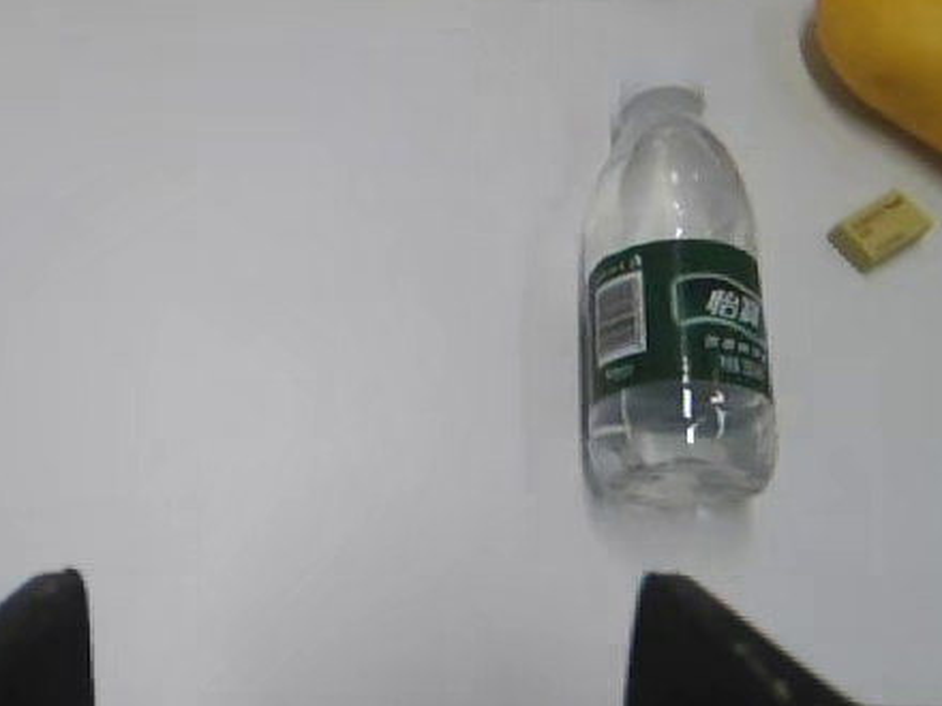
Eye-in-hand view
Which image direction, left or right, takes a centred tool toward the yellow eraser?
1. right
2. left
Answer:
1.
A person faces the camera. To push the smooth yellow-orange mango toward the bottle at x=673, y=324, which way should they slide it, their right or left?
1. right
2. left
Answer:
1.
For the sentence 'the yellow eraser is ___ than the bottle at x=673, y=324', which word would give a correct statement, bigger or smaller?
1. bigger
2. smaller
Answer:
2.
Set down on a tray, which would leave less free space on it, the bottle at x=673, y=324 or the yellow eraser?
1. the bottle
2. the yellow eraser
Answer:
1.
The bottle at x=673, y=324 lands on which side, right or left, if the image is flipped top-to-bottom?
1. left
2. right
Answer:
2.
Would lifting the yellow eraser straight up in the picture leave it on the left side of the image?
1. no
2. yes
Answer:
1.
